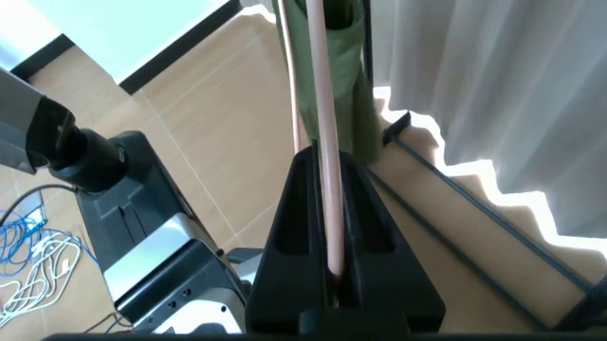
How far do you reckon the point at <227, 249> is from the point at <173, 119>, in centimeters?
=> about 74.8 cm
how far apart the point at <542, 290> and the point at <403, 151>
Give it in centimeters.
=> about 56.2 cm
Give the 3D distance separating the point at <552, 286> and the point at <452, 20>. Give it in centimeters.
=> about 75.3 cm
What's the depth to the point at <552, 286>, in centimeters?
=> about 83.1 cm
